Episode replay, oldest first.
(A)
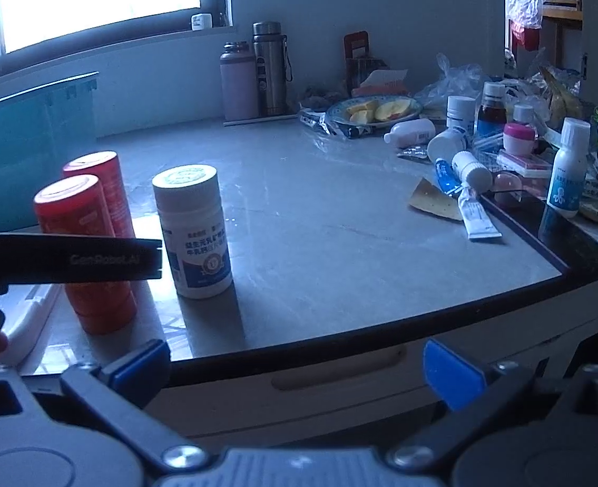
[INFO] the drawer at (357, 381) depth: 25.6 centimetres
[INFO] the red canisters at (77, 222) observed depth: 21.2 centimetres
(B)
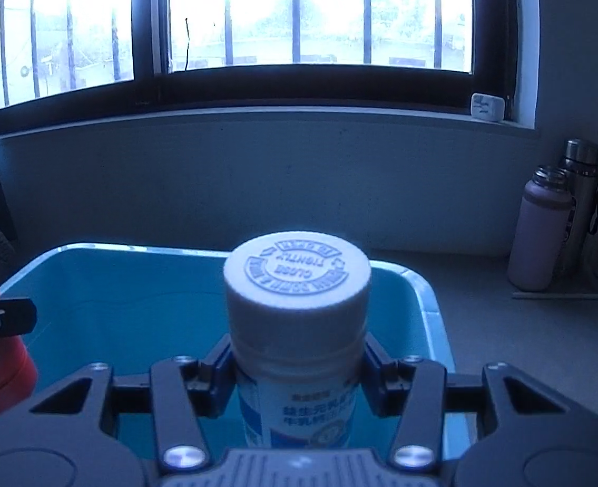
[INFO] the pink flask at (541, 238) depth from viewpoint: 50.4 centimetres
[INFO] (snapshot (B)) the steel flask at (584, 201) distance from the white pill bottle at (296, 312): 62.2 centimetres
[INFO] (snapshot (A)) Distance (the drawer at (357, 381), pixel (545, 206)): 29.8 centimetres
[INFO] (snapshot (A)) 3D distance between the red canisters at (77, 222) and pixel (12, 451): 19.3 centimetres
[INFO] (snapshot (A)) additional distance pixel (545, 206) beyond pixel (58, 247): 24.2 centimetres
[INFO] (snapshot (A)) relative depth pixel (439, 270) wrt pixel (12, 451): 25.8 centimetres
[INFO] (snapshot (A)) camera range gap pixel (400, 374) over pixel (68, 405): 18.9 centimetres
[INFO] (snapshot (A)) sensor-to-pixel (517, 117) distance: 48.1 centimetres
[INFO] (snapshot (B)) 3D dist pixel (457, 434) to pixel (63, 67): 105.6 centimetres
